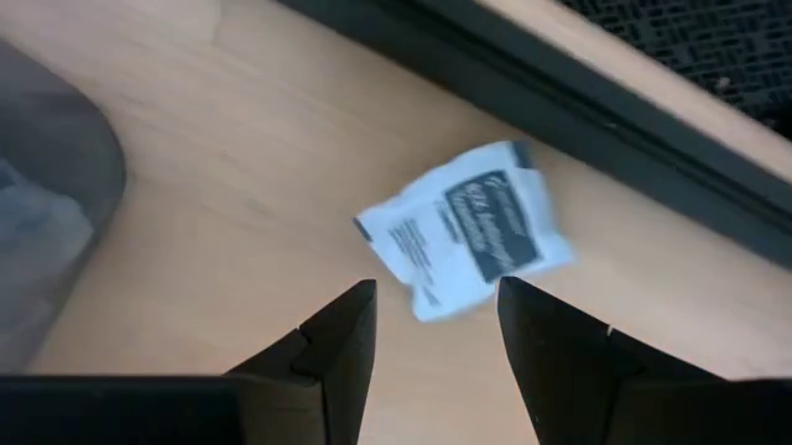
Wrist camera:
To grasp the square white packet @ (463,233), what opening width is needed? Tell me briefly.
The breadth of the square white packet @ (463,233) is about 5.4 centimeters.
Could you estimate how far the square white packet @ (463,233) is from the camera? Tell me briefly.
The square white packet @ (463,233) lies at roughly 12.4 centimeters from the camera.
